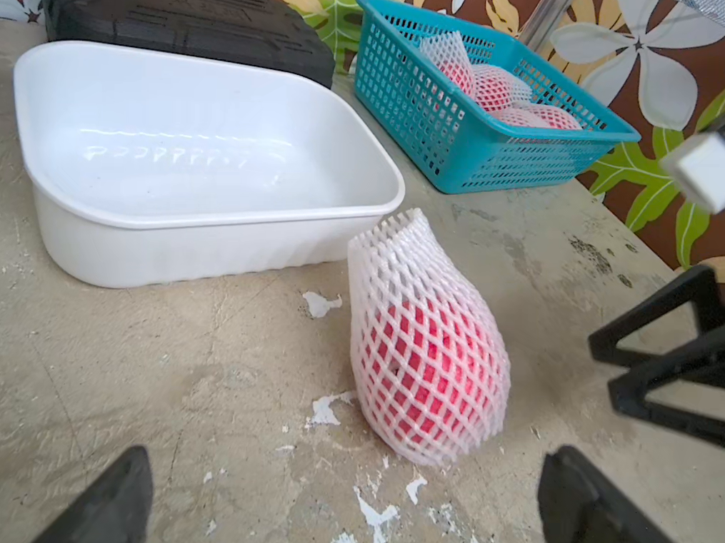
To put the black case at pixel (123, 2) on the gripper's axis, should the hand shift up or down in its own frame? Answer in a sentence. For pointing at the black case at pixel (123, 2), the required vertical shift in the tool frame is up.
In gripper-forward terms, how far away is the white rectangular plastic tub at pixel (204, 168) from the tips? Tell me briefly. 286 mm more.
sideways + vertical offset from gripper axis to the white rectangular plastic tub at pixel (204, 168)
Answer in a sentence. It's 115 mm to the left and 59 mm down.
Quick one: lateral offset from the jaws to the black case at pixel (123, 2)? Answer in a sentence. My estimate is 179 mm to the left.
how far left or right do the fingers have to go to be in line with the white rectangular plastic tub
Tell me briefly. Probably 115 mm to the left.
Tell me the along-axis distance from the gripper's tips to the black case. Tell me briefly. 341 mm.
